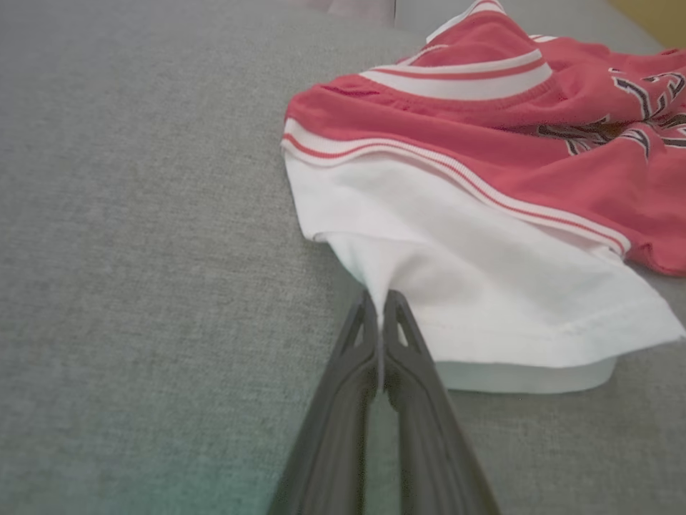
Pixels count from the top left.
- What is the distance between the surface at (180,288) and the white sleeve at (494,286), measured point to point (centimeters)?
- About 11.0 cm apart.
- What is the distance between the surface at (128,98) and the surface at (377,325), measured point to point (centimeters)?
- About 16.7 cm apart.
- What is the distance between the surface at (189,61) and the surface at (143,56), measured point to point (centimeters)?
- About 2.4 cm apart.
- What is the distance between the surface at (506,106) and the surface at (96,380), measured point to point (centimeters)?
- About 19.8 cm apart.
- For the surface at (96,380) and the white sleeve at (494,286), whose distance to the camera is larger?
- My answer is the white sleeve at (494,286).
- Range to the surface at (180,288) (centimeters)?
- Roughly 11.9 cm.
